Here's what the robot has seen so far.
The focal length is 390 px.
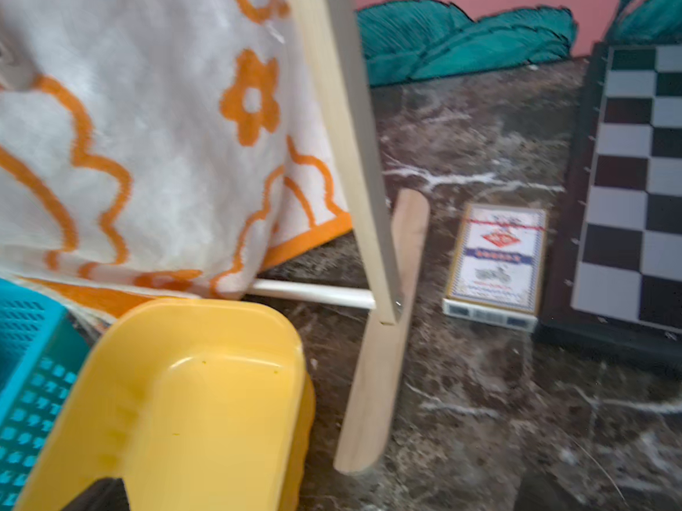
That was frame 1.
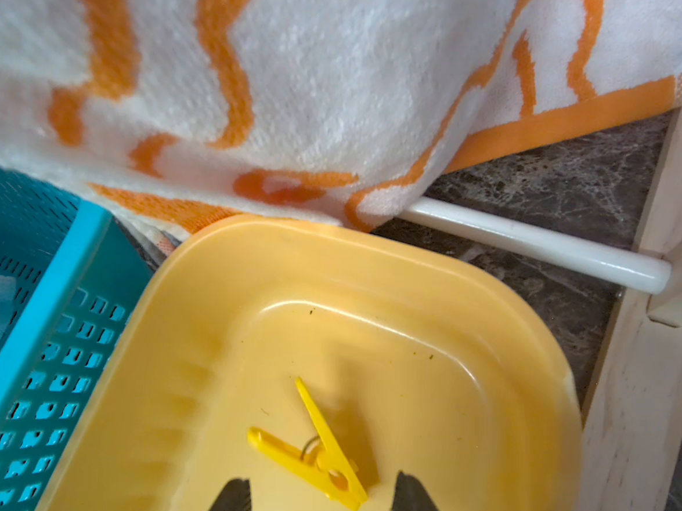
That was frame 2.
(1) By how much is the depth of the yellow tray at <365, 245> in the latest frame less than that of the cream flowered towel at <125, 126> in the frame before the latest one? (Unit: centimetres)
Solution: 3.2
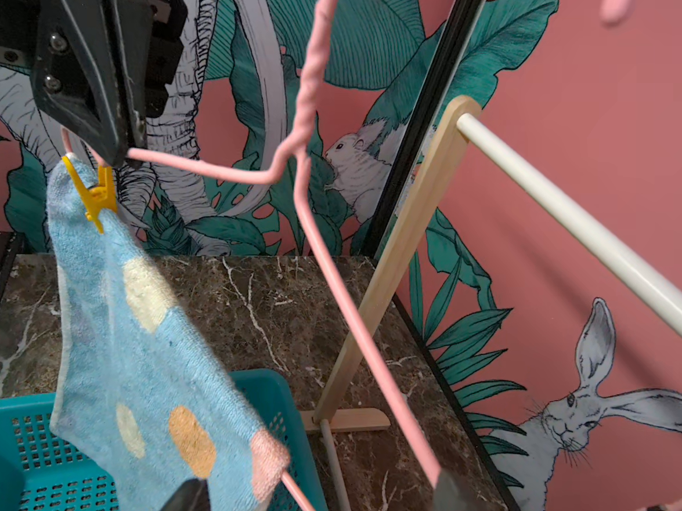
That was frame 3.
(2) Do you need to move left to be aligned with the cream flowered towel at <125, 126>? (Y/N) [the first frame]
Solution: Y
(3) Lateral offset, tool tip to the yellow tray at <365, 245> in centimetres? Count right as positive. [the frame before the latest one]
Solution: 1.8
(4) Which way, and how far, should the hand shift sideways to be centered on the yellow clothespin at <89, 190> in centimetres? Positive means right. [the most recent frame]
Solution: -14.2
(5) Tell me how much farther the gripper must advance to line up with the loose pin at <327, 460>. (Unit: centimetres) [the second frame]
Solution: 5.7
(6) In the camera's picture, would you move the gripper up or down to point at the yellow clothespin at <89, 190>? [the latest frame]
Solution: up
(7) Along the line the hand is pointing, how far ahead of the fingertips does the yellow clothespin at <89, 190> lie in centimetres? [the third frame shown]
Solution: 17.4
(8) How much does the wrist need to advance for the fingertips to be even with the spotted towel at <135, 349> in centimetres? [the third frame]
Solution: 13.0
